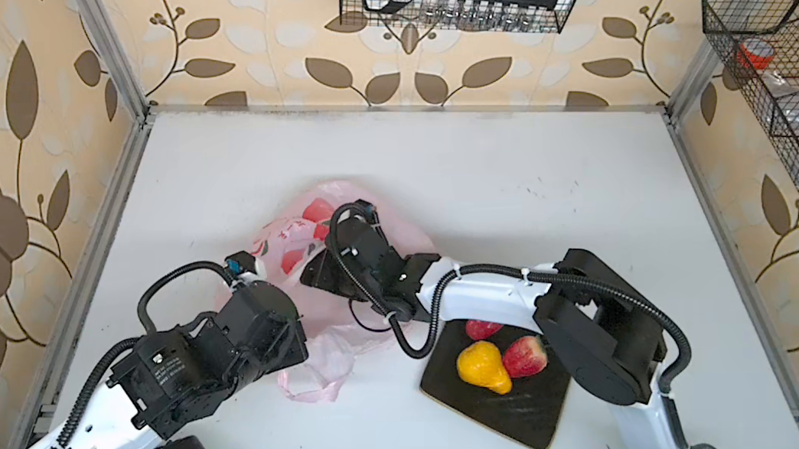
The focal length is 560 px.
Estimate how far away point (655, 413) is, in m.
0.566
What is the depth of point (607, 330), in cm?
54.0
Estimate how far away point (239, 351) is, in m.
0.538
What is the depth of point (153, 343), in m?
0.519
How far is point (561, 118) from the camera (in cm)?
123.7
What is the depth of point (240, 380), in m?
0.565
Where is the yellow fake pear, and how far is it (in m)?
(479, 363), 0.814 m
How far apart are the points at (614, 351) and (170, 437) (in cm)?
41.1
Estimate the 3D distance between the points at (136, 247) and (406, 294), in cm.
57.9
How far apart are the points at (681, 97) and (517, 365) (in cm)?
73.6
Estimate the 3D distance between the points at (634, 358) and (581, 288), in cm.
8.2
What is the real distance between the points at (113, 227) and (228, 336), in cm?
62.9
